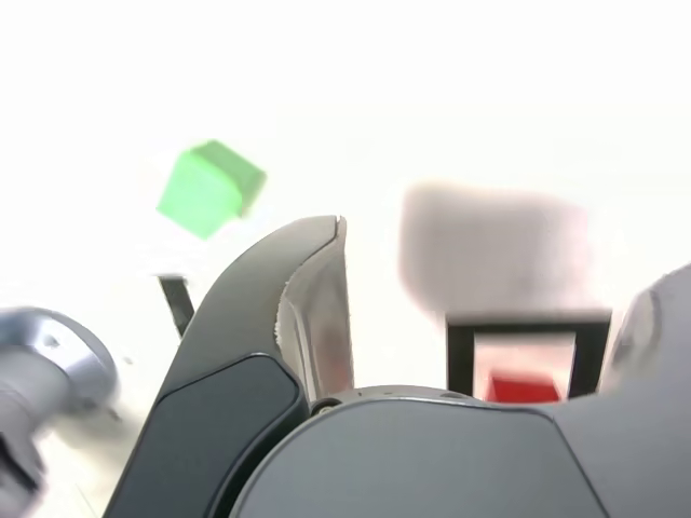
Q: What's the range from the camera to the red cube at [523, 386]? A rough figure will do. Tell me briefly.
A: Roughly 285 mm.
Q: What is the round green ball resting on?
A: It's a cube, not a ball, on a white surface.
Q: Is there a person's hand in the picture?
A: No, no hand is visible.
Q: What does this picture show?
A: A grey robot gripper is over a bright white surface with a green cube, a red block near a black square outline, and a blurry silver-grey object at the left edge.
